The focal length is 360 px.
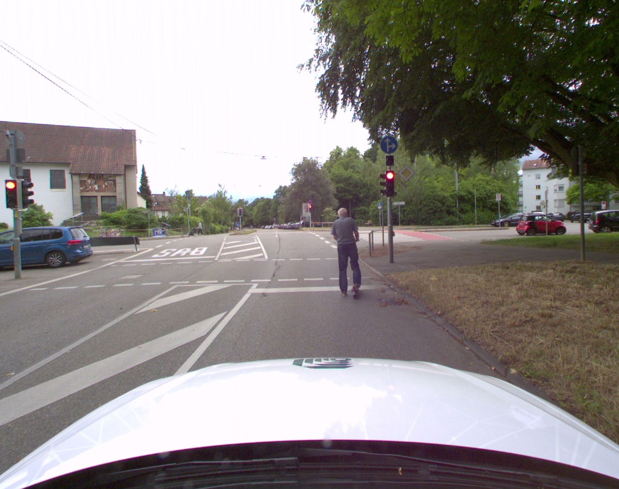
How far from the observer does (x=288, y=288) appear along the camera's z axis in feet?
27.1

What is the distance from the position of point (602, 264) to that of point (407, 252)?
25.3 ft

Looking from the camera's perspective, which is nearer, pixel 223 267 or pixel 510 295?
pixel 510 295

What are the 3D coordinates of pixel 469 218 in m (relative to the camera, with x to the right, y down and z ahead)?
(18.88, -2.98, 41.74)

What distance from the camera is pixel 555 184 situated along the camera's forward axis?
66.5m

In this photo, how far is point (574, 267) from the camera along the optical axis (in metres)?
7.71

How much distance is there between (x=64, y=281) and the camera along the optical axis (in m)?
10.4

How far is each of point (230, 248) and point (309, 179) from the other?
108 ft

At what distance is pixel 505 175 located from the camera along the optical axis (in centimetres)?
4723

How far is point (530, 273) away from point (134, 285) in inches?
355

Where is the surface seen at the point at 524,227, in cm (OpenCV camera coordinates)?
(1513, -121, 2485)

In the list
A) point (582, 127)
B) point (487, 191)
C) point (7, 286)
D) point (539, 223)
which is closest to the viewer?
point (7, 286)

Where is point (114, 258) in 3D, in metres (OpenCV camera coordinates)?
(-8.88, 0.62, 16.66)

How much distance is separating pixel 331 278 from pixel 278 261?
455 cm

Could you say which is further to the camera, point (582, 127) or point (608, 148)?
point (582, 127)

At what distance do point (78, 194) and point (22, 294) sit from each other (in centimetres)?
3888

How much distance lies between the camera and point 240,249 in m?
19.1

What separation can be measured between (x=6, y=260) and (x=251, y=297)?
1196cm

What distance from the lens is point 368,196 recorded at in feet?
202

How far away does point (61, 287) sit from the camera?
30.9ft

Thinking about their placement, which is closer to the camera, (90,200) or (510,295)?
(510,295)

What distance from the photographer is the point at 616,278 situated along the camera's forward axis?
6.18 m

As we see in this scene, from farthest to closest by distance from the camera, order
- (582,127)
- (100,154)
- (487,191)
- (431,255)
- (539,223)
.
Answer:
(100,154) > (487,191) > (539,223) > (582,127) > (431,255)
